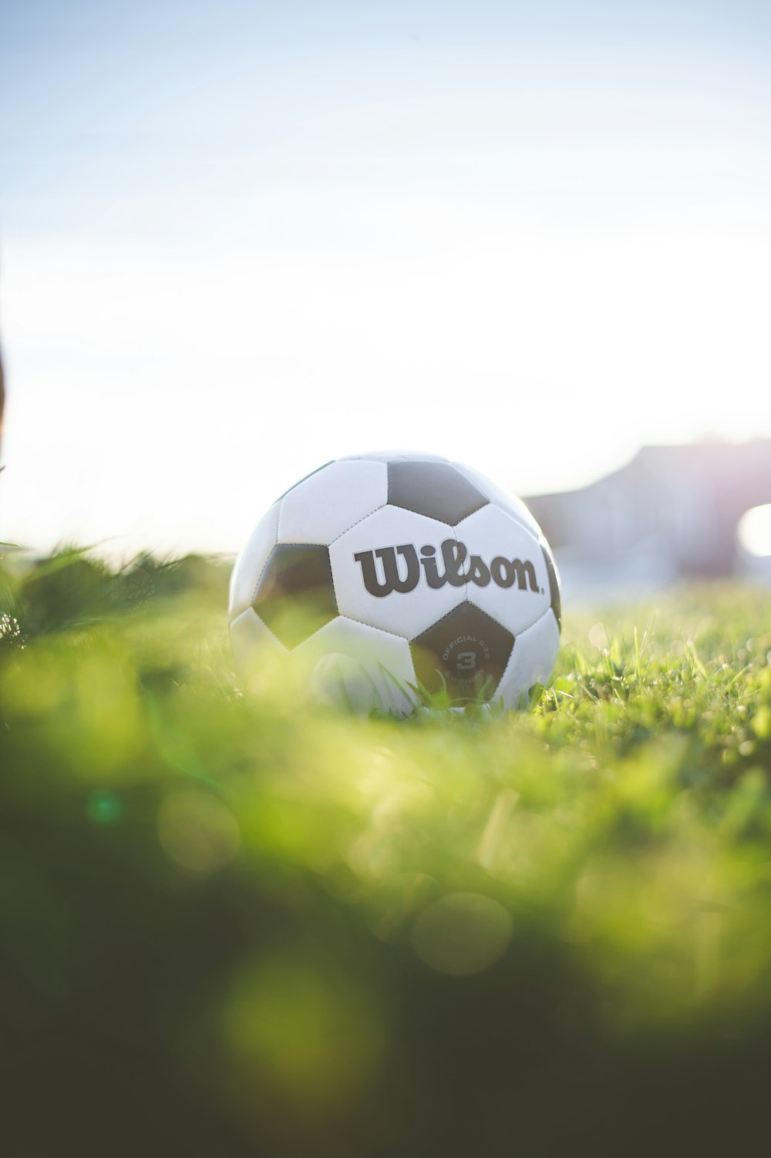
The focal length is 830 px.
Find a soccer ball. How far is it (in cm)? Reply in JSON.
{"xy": [398, 586], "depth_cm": 44.9}
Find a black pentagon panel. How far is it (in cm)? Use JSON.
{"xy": [295, 592], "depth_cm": 46.2}
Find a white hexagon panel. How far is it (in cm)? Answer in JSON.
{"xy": [397, 571], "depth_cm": 45.1}
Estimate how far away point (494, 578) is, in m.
0.466
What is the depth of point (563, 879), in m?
0.227
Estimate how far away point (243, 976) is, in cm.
22.0
